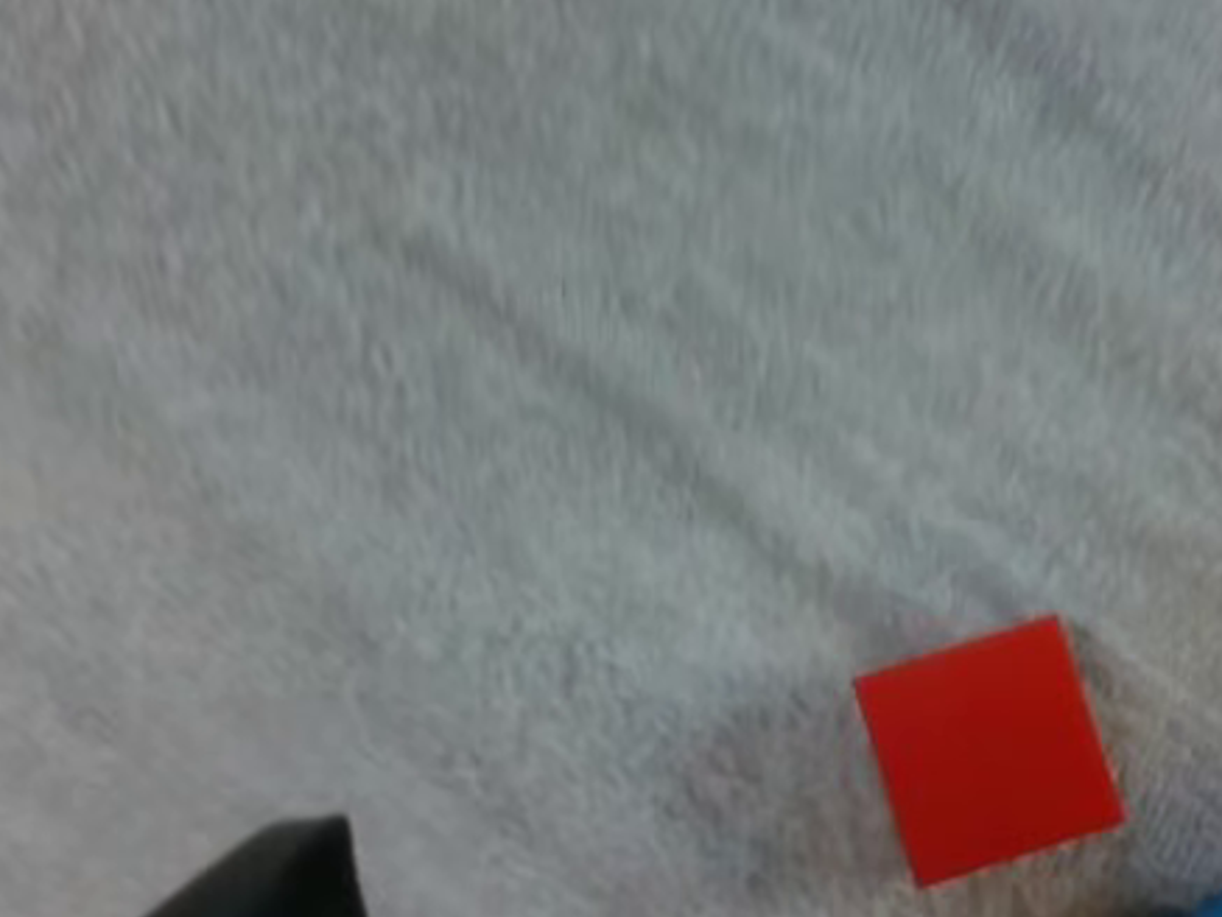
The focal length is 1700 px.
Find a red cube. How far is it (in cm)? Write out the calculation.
Position in the image: (985, 739)
Endpoints: (954, 646), (1021, 854)
Size in pixels = √((1021 - 954)² + (854 - 646)²) = 219 px
Physical size ≈ 3.8 cm
Distance = focal length × physical size / size in pixels = 1700 × 3.8 / 219 = 29.5 cm
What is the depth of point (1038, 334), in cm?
34.1
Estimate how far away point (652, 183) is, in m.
0.345
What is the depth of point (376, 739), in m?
0.332
